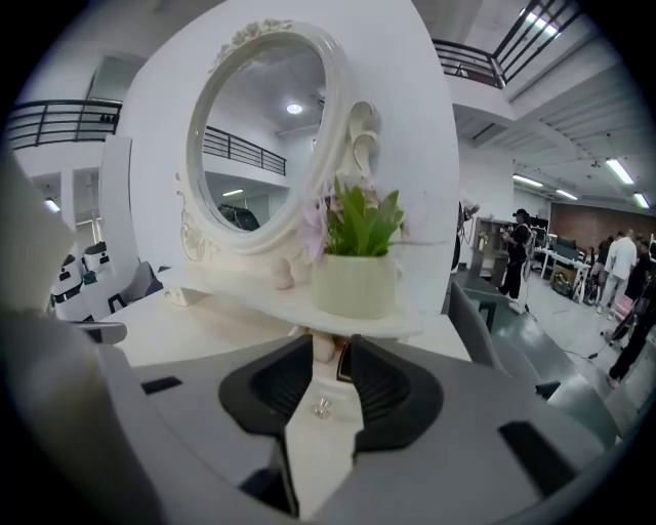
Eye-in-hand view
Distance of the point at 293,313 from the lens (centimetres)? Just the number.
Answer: 21.0
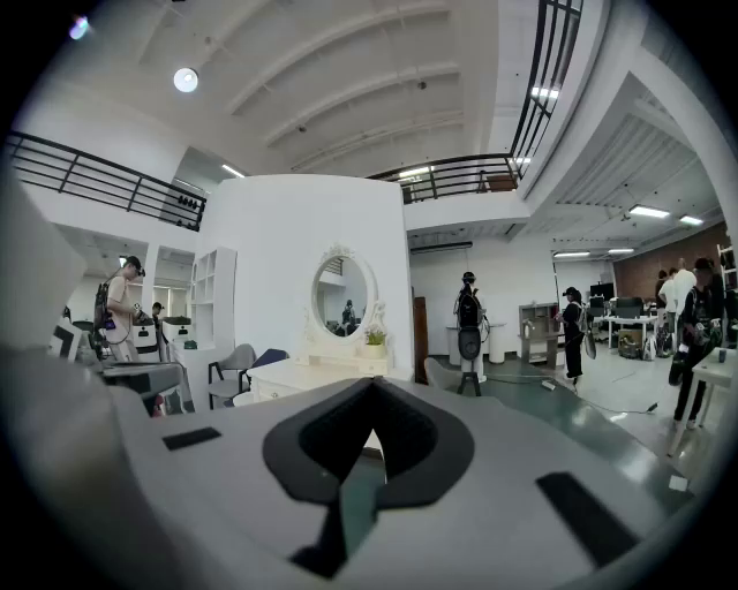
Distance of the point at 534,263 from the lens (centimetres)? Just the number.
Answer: 302.9
